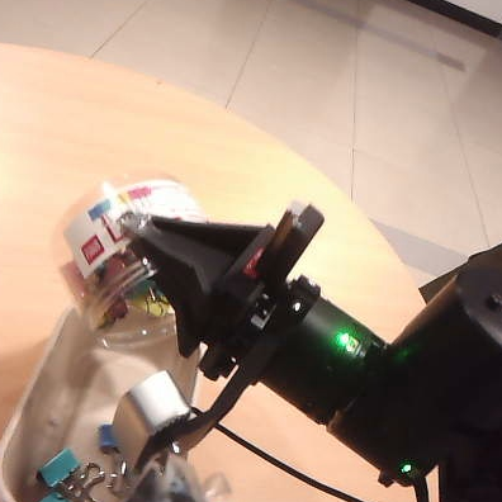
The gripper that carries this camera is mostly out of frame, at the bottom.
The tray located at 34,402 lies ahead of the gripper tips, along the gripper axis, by 23 cm.
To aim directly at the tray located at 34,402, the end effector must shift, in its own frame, down.
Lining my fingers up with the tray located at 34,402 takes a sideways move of 12 cm left.
